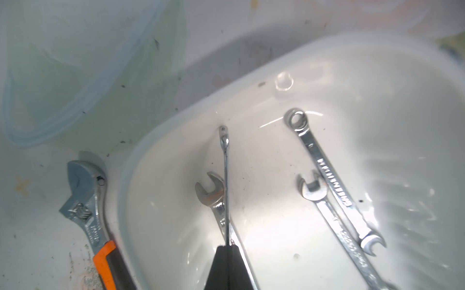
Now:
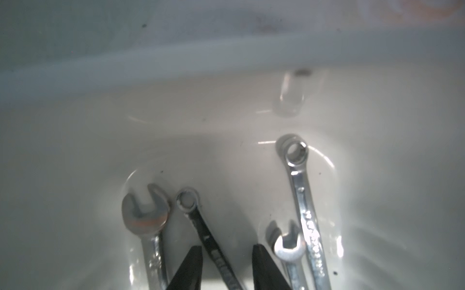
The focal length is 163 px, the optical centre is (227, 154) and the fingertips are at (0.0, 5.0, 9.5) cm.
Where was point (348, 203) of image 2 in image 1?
[354, 143]
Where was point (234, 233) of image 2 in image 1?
[271, 190]
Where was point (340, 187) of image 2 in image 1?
[343, 134]
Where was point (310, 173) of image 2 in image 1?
[314, 131]
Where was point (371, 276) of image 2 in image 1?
[393, 195]
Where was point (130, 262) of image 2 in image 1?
[207, 225]
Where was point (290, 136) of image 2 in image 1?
[291, 110]
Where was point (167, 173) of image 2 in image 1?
[215, 163]
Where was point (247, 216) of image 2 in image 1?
[277, 176]
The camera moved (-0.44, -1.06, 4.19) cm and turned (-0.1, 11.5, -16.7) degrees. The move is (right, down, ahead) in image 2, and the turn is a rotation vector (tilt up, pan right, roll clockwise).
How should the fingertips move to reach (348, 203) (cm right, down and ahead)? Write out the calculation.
In image 1: (354, 143)
Lens distortion: small
Without the rotation = (354, 143) rotated by (0.1, -11.5, 16.7) degrees = (307, 172)
Disparity in x = 307 - 348 = -41 px
Pixels from centre = 307 - 227 = 80 px
Depth = (focal length * move right - pixels from centre * move ahead) / disparity = (163 * (-0.44) - 80 * 4.19) / (-41) = (-71.72 - 335.2) / (-41) = -406.92 / (-41) = 9.9 cm
Right of the camera: about 7.4 cm
Down from the camera: about 2.8 cm
From the fingertips = (right, down, depth) - fingertips = (7.4, 2.8, 9.9) - (0.0, 5.0, 9.5) = (7.4, -2.2, 0.4) cm
Between the fingers? no
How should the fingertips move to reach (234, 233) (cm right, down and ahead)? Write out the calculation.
In image 1: (271, 190)
Lens distortion: small
Without the rotation = (271, 190) rotated by (0.1, -11.5, 16.7) degrees = (226, 195)
Disparity in y = 195 - 233 = -38 px
Pixels from centre = 195 - 154 = 41 px
Depth = (focal length * move down - pixels from centre * move ahead) / disparity = (163 * (-1.06) - 41 * 4.19) / (-38) = (-172.78 - 171.79) / (-38) = -344.57 / (-38) = 9.1 cm
Right of the camera: about 0.4 cm
Down from the camera: about 4.1 cm
From the fingertips = (right, down, depth) - fingertips = (0.4, 4.1, 9.1) - (0.0, 5.0, 9.5) = (0.4, -0.9, -0.4) cm
Between the fingers? maybe
